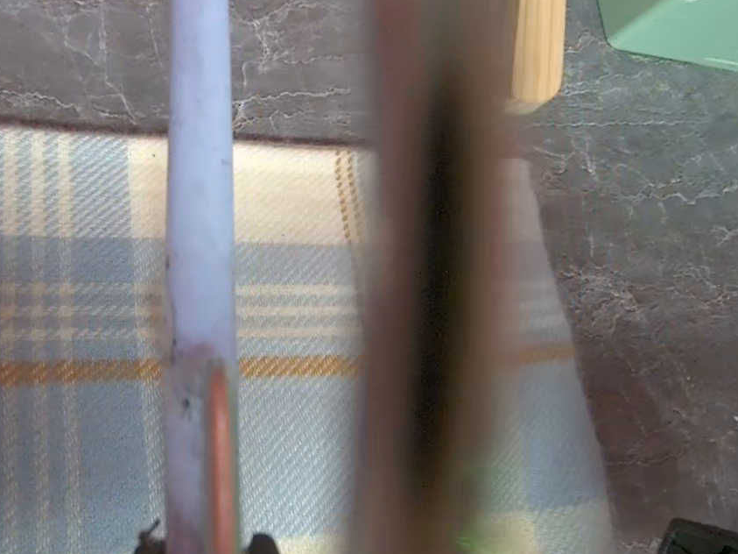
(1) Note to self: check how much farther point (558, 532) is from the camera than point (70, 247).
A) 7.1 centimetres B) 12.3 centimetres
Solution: A
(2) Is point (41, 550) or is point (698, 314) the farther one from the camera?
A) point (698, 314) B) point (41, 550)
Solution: A
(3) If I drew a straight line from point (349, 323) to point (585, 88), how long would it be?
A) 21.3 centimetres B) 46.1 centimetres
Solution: A
